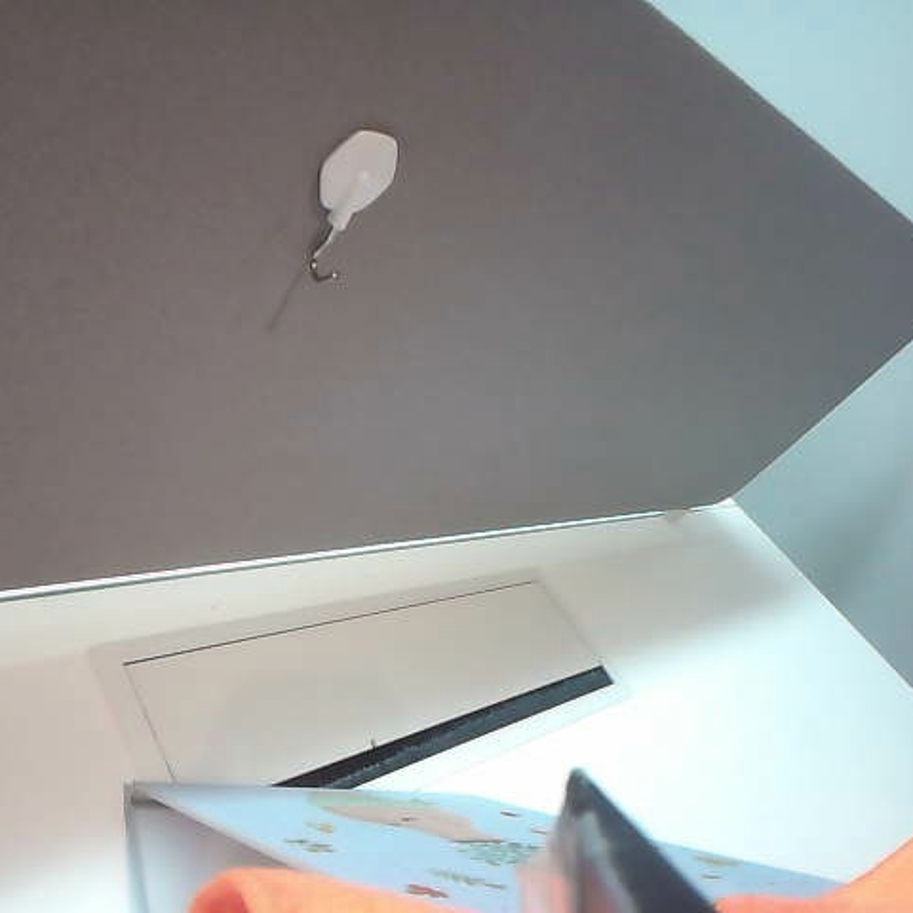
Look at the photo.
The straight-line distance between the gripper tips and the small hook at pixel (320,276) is 252 mm.
